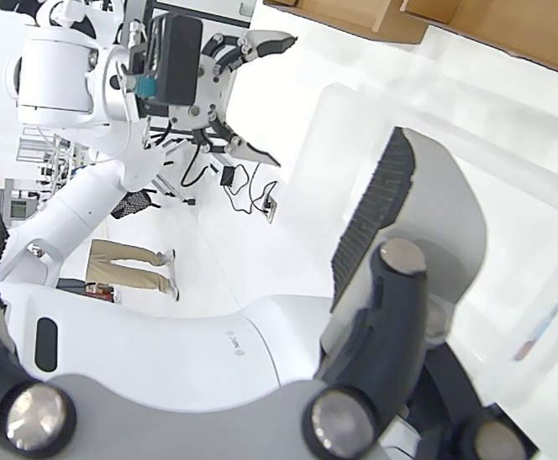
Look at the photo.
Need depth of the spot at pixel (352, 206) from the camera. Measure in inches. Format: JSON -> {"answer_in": 23.3}
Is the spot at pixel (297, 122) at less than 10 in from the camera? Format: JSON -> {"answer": false}
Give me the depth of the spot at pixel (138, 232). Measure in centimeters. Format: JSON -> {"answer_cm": 427.8}
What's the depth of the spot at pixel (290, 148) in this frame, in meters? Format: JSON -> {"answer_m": 0.720}
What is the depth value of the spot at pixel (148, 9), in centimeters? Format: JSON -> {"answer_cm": 85.7}
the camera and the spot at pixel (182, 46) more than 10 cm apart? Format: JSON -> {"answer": true}
